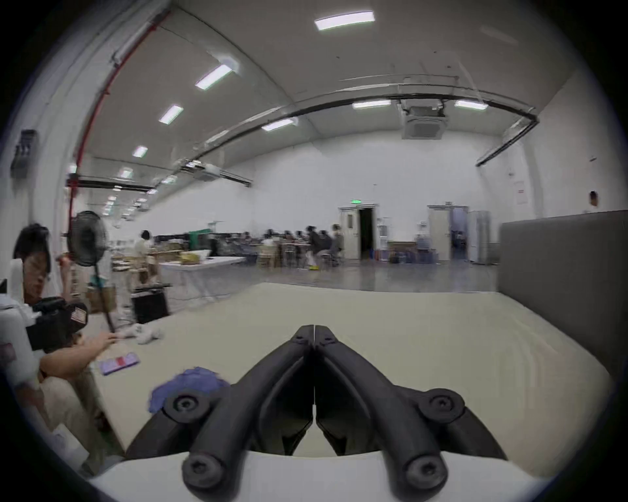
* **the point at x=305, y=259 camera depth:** 546 centimeters
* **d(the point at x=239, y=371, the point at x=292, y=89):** 618 centimeters
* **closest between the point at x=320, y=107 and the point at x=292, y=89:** the point at x=320, y=107
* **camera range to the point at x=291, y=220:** 825 centimeters
